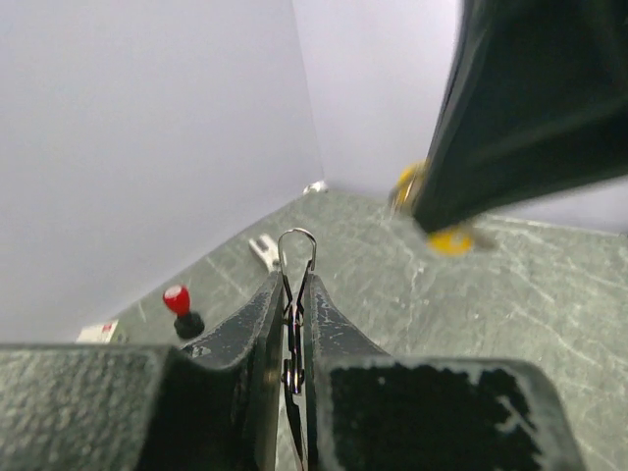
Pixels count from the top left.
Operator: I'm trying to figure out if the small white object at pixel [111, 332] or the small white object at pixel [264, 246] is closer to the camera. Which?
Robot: The small white object at pixel [111, 332] is closer to the camera.
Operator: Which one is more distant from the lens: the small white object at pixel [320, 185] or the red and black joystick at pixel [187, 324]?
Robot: Farther: the small white object
